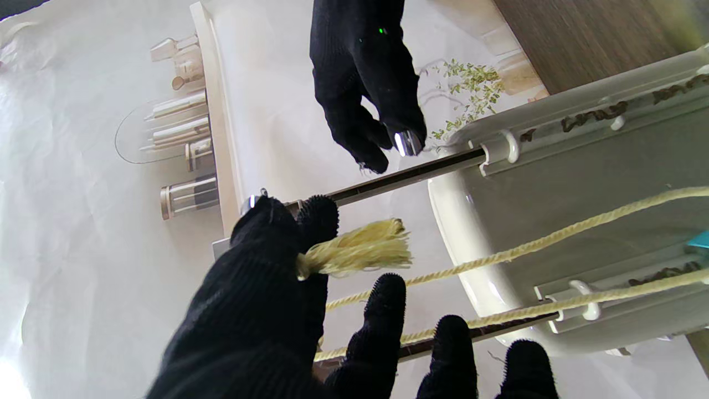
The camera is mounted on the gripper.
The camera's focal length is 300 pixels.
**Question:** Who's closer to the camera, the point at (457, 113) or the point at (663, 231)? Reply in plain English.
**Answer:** The nearer one is the point at (663, 231).

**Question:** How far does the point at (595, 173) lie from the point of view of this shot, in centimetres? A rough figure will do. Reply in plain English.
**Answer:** I'd estimate 20 centimetres.

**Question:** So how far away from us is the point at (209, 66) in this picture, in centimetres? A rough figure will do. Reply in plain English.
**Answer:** It's roughly 56 centimetres from the lens.

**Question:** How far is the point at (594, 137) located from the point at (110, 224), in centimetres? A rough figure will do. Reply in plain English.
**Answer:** Around 64 centimetres, point to point.

